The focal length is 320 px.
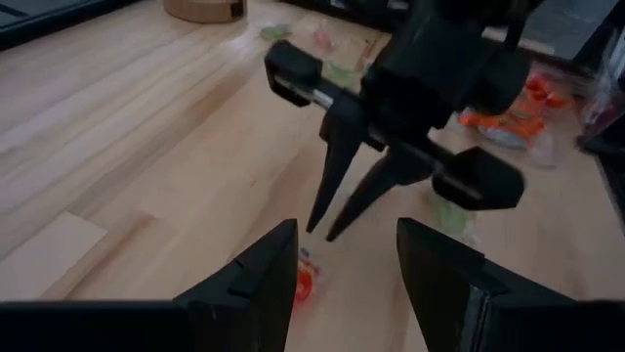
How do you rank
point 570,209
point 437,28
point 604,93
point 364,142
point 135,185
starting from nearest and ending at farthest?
point 437,28 → point 364,142 → point 135,185 → point 570,209 → point 604,93

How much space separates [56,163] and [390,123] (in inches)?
11.31

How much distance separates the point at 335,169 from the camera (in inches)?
8.13

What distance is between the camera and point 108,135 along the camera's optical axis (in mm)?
308

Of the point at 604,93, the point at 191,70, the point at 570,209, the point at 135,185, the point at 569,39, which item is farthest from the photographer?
the point at 569,39

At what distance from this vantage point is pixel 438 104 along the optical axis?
17.8 centimetres

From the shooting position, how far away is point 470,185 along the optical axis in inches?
8.00

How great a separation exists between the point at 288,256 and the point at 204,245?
0.582 feet

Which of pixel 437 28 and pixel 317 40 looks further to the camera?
pixel 317 40

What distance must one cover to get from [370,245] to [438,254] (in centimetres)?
19.2

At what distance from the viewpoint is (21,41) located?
1.294ft

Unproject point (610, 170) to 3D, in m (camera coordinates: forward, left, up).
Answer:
(0.386, -0.365, 0.010)

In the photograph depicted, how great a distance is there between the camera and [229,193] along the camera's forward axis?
0.281 m

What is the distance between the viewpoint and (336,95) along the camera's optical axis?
0.212 m

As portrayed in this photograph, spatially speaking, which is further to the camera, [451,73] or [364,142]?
[364,142]

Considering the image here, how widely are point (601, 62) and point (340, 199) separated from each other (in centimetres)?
47.8

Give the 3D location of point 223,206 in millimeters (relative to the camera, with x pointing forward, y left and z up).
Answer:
(270, 78, -24)

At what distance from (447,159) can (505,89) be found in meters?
0.067

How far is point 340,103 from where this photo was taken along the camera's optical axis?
0.205 metres

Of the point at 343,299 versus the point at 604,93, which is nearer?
the point at 343,299

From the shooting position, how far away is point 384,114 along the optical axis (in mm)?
204

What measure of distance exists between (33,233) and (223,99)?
0.220m

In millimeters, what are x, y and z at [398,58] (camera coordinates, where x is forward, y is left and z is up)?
(161, -43, 62)
